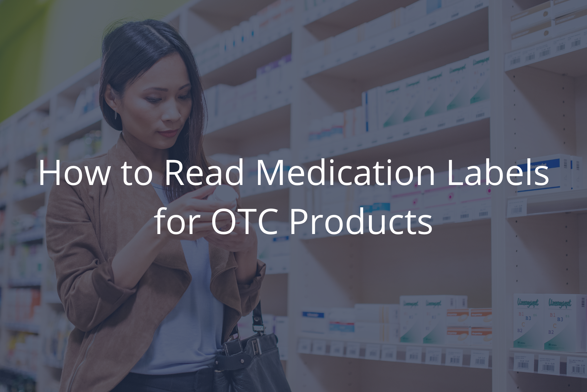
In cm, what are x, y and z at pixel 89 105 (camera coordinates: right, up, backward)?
(-182, 81, -488)

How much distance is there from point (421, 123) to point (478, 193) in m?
0.42

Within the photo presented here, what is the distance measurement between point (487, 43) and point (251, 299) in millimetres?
1803

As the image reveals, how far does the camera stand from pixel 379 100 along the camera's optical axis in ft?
8.77

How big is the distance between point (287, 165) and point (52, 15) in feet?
17.2

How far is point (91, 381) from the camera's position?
1.25m

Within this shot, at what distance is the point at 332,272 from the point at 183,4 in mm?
2990

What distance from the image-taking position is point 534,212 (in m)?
1.93

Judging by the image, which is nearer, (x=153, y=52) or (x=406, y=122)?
(x=153, y=52)

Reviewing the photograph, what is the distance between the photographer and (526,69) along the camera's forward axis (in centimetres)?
213

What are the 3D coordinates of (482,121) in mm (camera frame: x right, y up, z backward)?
(772, 304, -2238)

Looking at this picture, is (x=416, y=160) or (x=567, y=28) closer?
(x=567, y=28)

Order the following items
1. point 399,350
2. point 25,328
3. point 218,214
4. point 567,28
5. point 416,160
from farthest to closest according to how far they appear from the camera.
point 25,328
point 416,160
point 399,350
point 567,28
point 218,214

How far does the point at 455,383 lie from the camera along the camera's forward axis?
2621 mm

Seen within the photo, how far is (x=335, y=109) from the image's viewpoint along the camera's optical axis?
10.4 ft

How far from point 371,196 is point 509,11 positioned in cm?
99

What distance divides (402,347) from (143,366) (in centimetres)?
134

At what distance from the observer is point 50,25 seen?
692cm

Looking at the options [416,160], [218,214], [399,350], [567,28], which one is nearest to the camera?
[218,214]

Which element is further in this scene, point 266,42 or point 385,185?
point 266,42

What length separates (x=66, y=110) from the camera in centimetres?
539

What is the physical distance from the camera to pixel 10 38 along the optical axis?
789cm

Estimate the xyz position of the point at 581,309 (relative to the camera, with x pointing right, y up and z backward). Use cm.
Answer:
(96, -38, -183)
